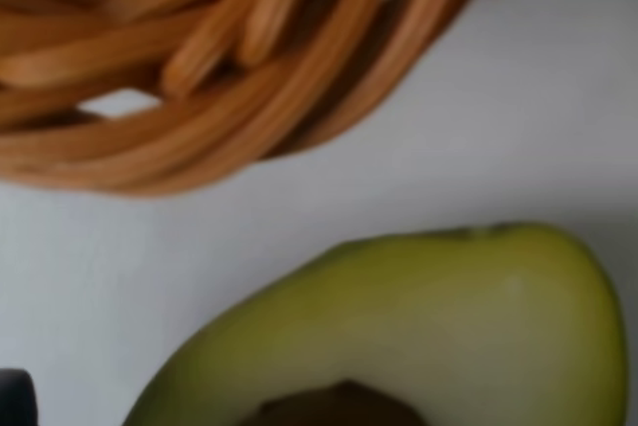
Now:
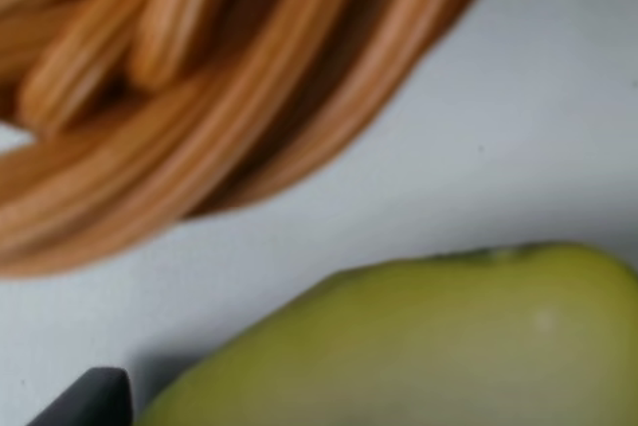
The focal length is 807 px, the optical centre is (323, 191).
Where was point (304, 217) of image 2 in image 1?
[331, 196]
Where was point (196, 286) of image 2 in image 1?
[240, 254]
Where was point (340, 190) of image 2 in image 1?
[362, 174]
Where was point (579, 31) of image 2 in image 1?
[563, 43]
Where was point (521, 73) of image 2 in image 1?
[515, 77]
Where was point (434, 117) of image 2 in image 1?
[442, 114]
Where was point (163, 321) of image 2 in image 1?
[211, 284]
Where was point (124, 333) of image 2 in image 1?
[178, 293]
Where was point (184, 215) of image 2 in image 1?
[262, 155]
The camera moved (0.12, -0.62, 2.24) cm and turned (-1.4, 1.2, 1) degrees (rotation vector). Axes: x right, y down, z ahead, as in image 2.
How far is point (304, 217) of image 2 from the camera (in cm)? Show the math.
In image 1: (331, 196)
Lens distortion: small
With the camera's turn undone = (331, 196) rotated by (1.4, -1.2, -1) degrees = (314, 176)
Disparity in y = 176 − 217 = -41 px
Pixels from centre = 176 − 191 = -15 px
Depth = (focal length × move down − pixels from centre × move ahead) ÷ disparity = (807 × (-0.62) − (-15) × 2.24) ÷ (-41) = (-500.34 − (-33.6)) ÷ (-41) = -466.74 ÷ (-41) = 11.4 cm
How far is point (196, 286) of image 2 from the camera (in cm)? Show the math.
In image 1: (240, 254)
Lens distortion: small
With the camera's turn undone = (240, 254) rotated by (1.4, -1.2, -1) degrees = (224, 236)
Disparity in y = 236 − 286 = -50 px
Pixels from centre = 236 − 191 = 45 px
Depth = (focal length × move down − pixels from centre × move ahead) ÷ disparity = (807 × (-0.62) − 45 × 2.24) ÷ (-50) = (-500.34 − 100.8) ÷ (-50) = -601.14 ÷ (-50) = 12.0 cm
